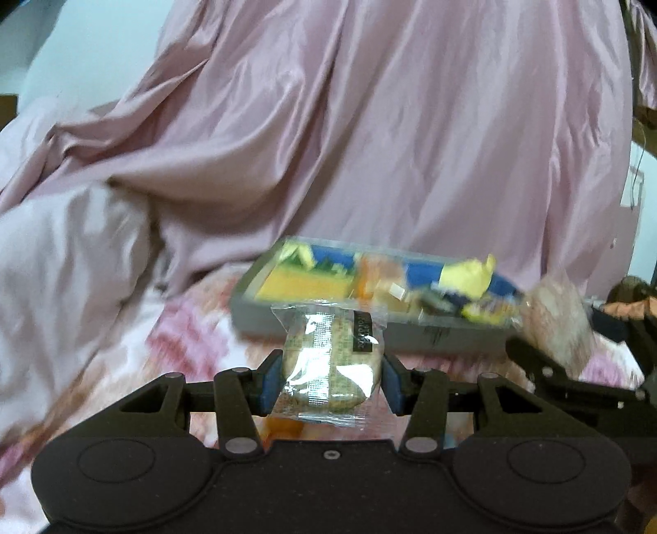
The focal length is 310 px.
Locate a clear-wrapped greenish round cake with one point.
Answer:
[331,366]

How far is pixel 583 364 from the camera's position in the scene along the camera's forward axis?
0.15 metres

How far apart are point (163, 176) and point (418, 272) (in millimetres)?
390

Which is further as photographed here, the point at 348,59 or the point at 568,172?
the point at 568,172

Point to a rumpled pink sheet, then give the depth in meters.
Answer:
[370, 144], 0.538 meters

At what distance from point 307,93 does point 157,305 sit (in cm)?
38.0

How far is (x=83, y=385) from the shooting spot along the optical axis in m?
0.22

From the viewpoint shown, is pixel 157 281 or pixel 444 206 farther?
pixel 444 206

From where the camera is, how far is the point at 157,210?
34.6 centimetres

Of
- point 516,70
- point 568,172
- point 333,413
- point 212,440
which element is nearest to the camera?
point 333,413

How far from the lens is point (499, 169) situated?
1.628 feet

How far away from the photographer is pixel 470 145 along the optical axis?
0.47m

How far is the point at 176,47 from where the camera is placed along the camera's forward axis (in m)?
0.31

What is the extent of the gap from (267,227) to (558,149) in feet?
2.25

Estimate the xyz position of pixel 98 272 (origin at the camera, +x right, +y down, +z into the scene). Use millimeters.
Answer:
(-245, -12, 253)

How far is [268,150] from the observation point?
15.66 inches

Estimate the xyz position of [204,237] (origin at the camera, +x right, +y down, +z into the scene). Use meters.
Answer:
(-0.182, -0.067, 0.407)

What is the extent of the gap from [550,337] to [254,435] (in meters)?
0.18

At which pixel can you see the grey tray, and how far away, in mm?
(411,335), 254 mm

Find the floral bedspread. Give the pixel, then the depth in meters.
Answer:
(185, 341), 0.288 meters

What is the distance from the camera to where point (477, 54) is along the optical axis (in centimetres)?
40.5
